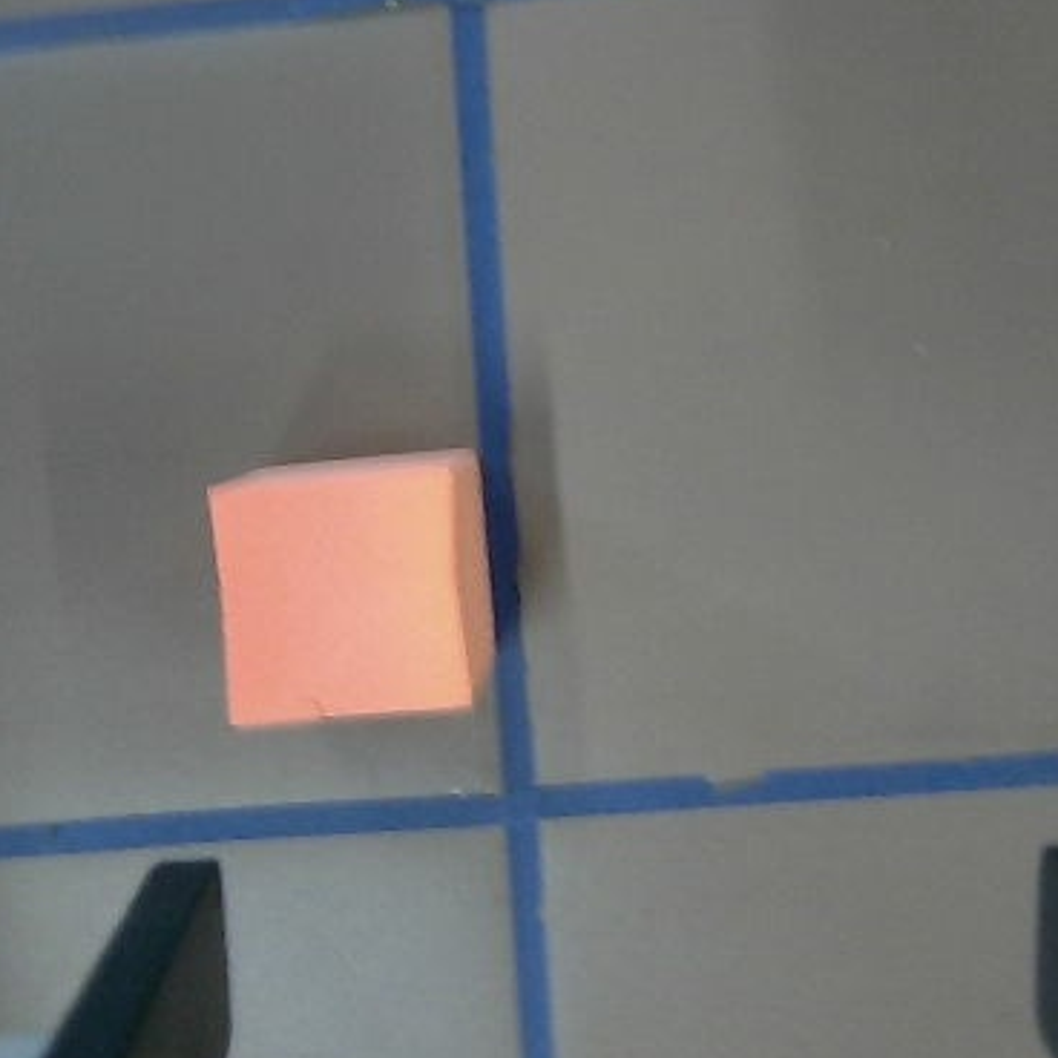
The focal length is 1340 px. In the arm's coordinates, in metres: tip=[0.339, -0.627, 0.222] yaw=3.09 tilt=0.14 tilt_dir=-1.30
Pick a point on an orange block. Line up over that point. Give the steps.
Orange block: pixel (355, 587)
Where the gripper would land: (608, 626)
Offset right in the image ≈ -0.061 m
Offset up in the image ≈ 0.019 m
Image right, in the arm's axes = (cos(yaw), sin(yaw)) = (cos(3.09), sin(3.09)) = (-0.999, 0.052)
Image up, in the arm's axes = (-sin(yaw), cos(yaw)) = (-0.052, -0.999)
Move = offset right × image right + offset up × image up = -0.061 × (-0.999, 0.052) + 0.019 × (-0.052, -0.999) = (0.060, -0.022) m
New position = tip + move = (0.339, -0.627) + (0.060, -0.022) = (0.399, -0.649) m
Length of the move = √(0.060² + (-0.022)²) = 0.064 m
Lined up already (within 0.02 m)? 0.064 ≥ 0.02, so no
